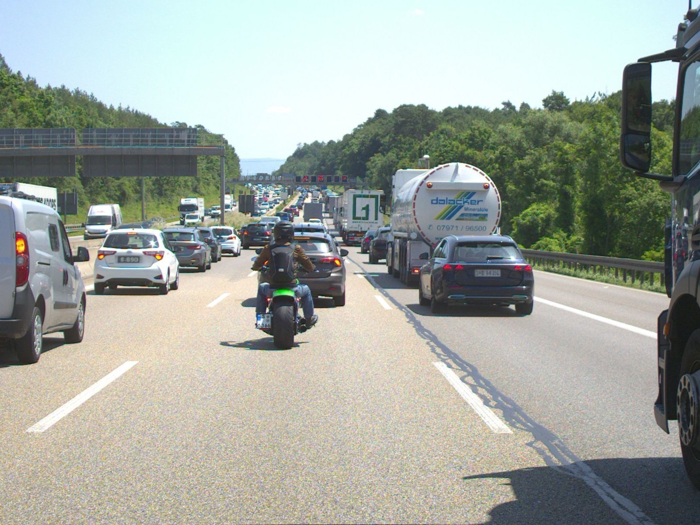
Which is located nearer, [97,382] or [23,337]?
[97,382]

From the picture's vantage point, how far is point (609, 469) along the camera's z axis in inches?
382

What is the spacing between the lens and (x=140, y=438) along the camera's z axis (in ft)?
35.8

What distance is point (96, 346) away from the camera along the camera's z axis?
1898cm

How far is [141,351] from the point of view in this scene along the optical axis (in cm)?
1839

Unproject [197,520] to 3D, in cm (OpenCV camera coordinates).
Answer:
(-80, 134, 785)

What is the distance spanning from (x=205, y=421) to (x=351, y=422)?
45.5 inches

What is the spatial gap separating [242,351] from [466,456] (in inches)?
338

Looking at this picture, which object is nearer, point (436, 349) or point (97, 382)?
point (97, 382)

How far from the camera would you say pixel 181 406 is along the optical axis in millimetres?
12924

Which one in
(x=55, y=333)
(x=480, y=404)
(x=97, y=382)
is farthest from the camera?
(x=55, y=333)

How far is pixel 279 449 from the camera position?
10.4m

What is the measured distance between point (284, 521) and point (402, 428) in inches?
152

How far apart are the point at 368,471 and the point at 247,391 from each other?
4.71 m

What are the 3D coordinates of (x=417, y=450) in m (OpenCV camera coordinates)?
(0.47, 1.31, 10.50)

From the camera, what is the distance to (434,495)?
865 cm

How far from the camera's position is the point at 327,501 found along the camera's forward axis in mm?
8433

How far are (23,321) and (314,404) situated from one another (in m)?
4.06

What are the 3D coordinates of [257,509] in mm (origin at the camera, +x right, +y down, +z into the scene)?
(-504, 1342, 8202)

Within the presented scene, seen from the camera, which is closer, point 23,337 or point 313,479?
point 313,479

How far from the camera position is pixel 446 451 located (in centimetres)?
1042

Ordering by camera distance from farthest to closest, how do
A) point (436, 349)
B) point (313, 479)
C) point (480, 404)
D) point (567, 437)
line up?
point (436, 349), point (480, 404), point (567, 437), point (313, 479)

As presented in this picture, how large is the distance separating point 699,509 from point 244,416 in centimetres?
483
